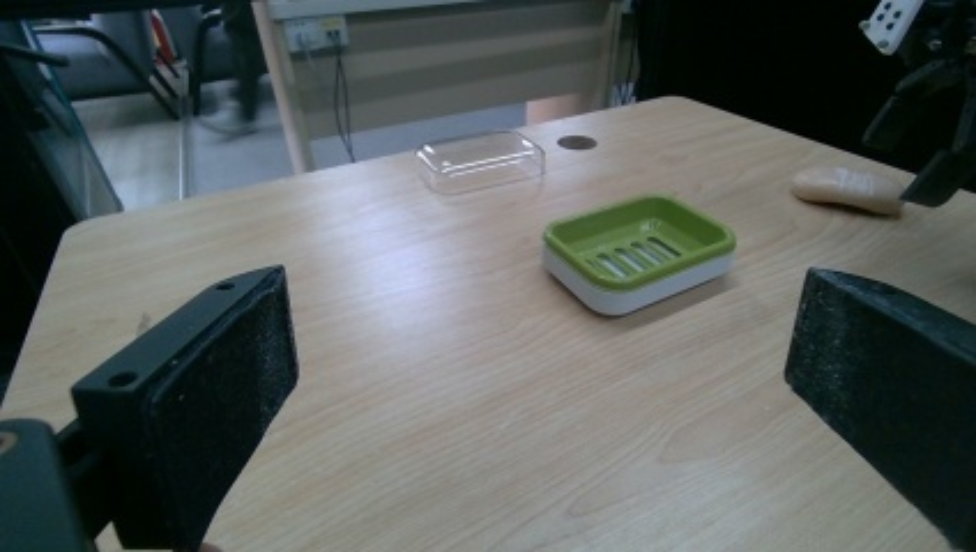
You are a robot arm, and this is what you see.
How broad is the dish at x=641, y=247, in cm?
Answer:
Best guess: 13.4 cm.
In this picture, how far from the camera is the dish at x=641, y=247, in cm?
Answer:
Roughly 40.0 cm from the viewpoint.
